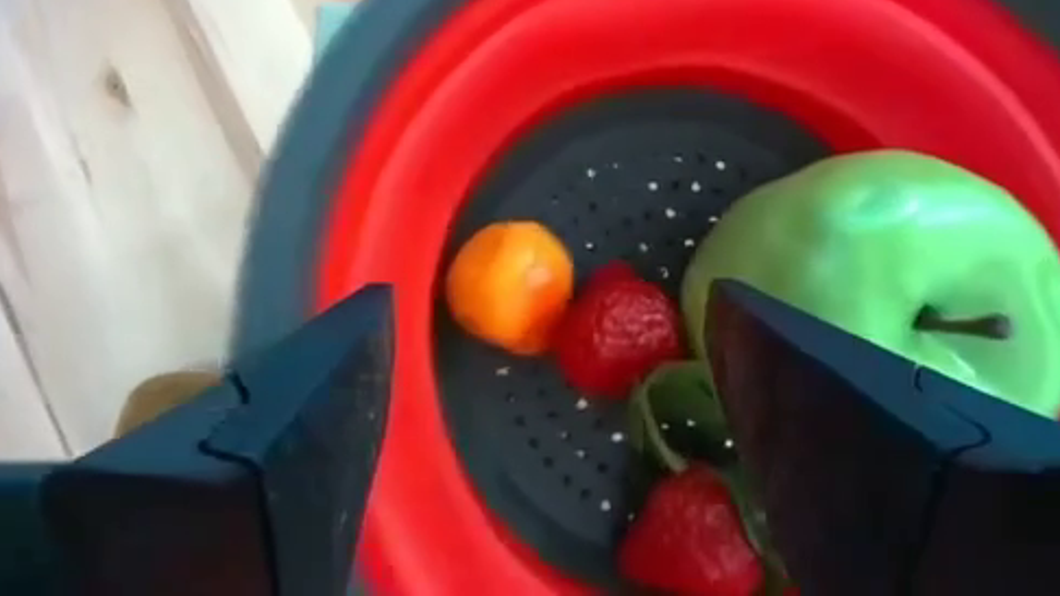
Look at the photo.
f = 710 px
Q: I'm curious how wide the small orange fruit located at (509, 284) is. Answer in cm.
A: 3.0 cm
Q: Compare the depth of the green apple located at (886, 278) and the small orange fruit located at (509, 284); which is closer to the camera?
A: the green apple
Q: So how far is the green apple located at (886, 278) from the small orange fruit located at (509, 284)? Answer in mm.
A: 79 mm
